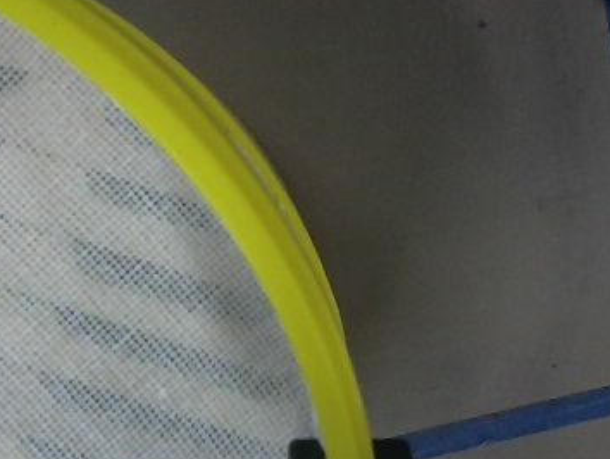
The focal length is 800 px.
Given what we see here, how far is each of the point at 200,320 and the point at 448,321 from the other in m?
0.108

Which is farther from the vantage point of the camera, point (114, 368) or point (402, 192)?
point (402, 192)

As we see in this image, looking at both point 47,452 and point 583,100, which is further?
point 583,100

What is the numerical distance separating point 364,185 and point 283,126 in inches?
1.20

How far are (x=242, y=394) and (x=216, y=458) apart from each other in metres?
0.016

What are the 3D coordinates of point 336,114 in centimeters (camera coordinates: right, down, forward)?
(1.0, -3.5, 24.1)

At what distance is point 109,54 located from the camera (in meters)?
0.123

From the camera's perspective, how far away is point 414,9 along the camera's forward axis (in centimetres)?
23.6

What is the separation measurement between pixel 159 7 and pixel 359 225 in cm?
8.8

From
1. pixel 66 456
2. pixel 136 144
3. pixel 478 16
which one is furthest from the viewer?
pixel 478 16

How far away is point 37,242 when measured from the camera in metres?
0.171

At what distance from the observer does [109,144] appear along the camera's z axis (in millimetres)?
159

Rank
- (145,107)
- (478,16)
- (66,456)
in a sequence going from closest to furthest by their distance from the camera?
(145,107) < (66,456) < (478,16)

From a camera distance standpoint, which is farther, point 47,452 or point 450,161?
point 450,161

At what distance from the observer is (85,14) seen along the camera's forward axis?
124 millimetres

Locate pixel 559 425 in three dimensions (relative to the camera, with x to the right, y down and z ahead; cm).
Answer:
(8.1, 6.2, 26.0)

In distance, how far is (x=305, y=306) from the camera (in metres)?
0.131

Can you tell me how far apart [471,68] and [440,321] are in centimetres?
7.9

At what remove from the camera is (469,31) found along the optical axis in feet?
0.781

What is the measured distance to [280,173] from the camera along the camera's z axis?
243 millimetres

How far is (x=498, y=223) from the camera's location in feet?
0.814

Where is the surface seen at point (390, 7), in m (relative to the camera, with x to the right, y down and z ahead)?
(0.025, -0.066, 0.236)

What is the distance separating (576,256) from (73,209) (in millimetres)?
158
